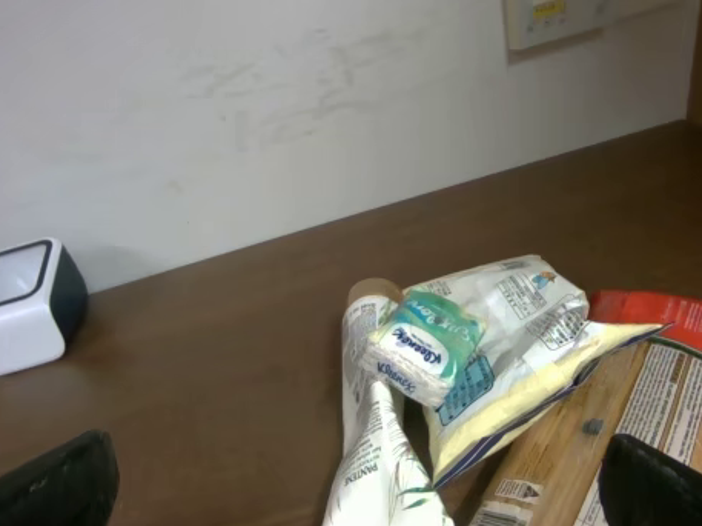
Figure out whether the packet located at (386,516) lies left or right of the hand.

right

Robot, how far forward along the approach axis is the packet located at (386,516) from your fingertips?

8.9 cm

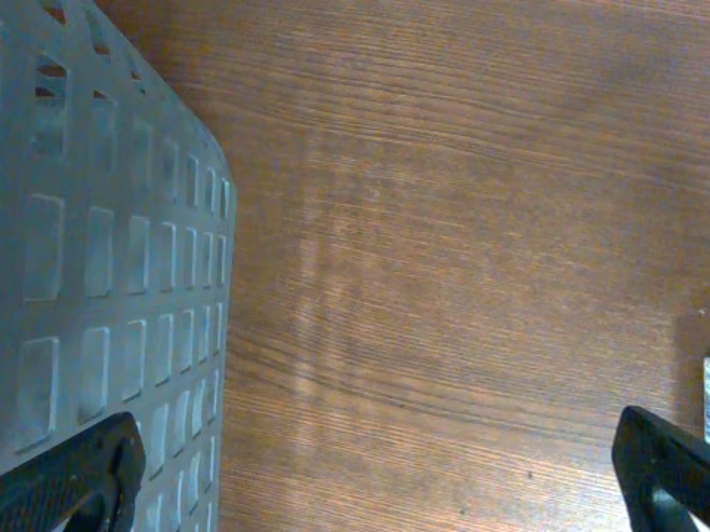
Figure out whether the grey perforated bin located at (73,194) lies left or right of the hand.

left

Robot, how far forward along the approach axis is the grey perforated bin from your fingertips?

5.6 cm

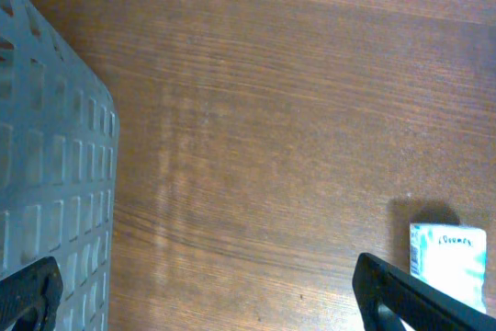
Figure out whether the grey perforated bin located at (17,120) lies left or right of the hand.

left

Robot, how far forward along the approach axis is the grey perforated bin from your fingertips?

5.5 cm

